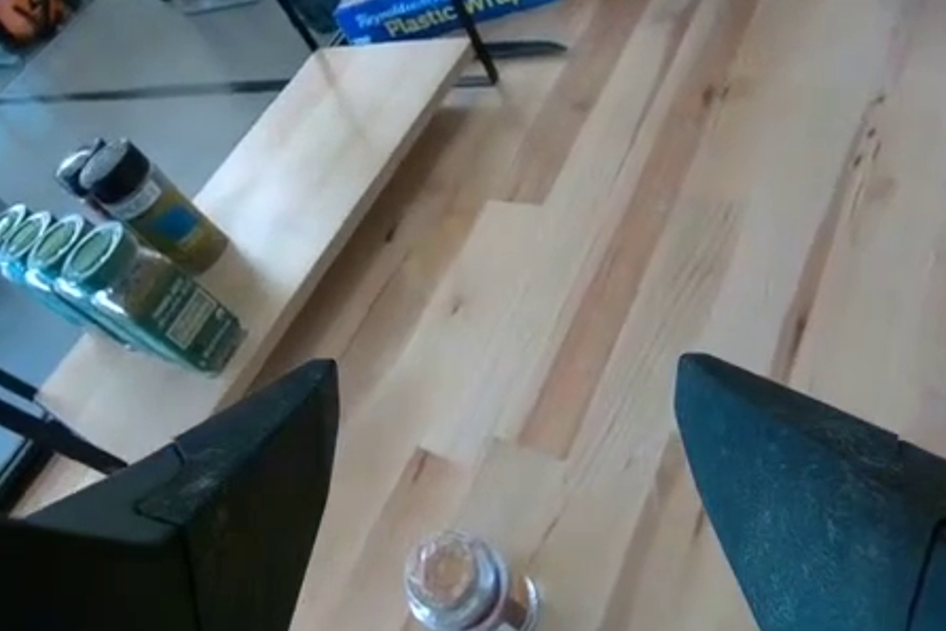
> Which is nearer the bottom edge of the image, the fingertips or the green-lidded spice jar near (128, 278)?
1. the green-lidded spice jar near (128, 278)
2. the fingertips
2
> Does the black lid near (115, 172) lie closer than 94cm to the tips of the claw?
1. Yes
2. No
1
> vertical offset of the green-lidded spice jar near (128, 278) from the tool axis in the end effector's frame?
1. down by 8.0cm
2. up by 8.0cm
1
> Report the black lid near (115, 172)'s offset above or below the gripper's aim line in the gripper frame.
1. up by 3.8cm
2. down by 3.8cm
2
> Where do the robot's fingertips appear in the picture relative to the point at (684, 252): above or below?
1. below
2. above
1
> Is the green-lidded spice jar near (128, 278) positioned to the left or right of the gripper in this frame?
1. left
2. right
1
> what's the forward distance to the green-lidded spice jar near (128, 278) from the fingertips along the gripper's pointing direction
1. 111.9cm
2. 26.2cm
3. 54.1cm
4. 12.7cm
2
